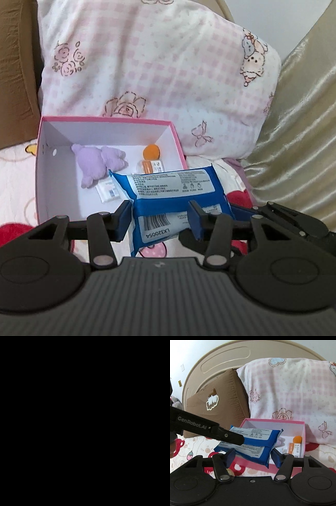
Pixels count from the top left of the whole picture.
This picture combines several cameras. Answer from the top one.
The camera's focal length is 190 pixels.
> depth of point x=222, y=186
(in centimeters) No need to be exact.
56 cm, roughly.
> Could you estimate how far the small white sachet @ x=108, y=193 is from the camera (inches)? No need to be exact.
Somewhere near 15 in.
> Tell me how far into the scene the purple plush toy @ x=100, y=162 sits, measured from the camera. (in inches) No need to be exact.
Around 15 in.
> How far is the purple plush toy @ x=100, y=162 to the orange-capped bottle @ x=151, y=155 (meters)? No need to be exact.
About 0.13 m.
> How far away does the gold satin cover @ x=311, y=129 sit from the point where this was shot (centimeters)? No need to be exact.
Around 65 cm.
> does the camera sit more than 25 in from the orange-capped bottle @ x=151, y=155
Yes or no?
No
